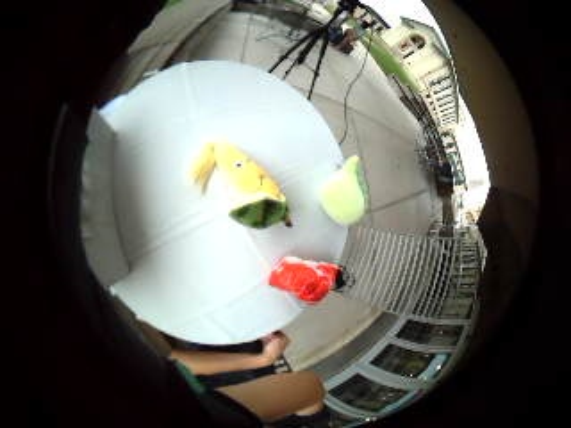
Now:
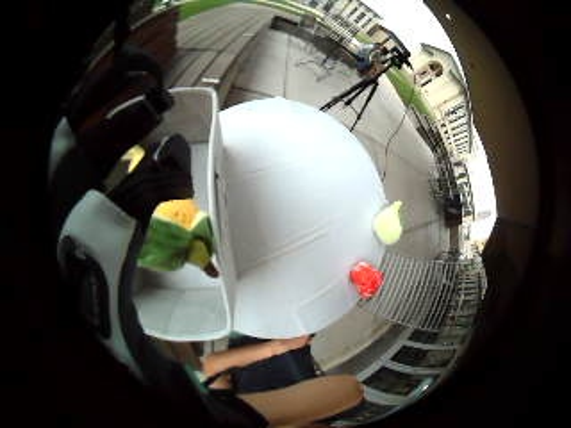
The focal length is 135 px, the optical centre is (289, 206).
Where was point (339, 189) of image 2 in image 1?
[260, 141]
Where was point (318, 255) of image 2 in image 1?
[225, 239]
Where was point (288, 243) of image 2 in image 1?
[177, 223]
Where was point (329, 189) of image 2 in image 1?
[240, 143]
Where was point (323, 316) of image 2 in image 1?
[257, 323]
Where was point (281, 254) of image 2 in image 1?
[171, 238]
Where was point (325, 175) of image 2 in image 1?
[236, 126]
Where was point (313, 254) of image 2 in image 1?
[216, 237]
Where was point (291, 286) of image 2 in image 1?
[193, 281]
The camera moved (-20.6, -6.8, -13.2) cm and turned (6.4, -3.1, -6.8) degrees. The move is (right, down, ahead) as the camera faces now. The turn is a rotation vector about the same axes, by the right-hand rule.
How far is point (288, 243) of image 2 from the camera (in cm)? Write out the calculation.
Same point in image 1: (177, 223)
Lens distortion: too large to triangulate
Estimated depth: about 35.3 cm
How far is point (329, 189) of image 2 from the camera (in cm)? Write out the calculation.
Same point in image 1: (240, 143)
Lens distortion: too large to triangulate
Estimated depth: about 42.6 cm
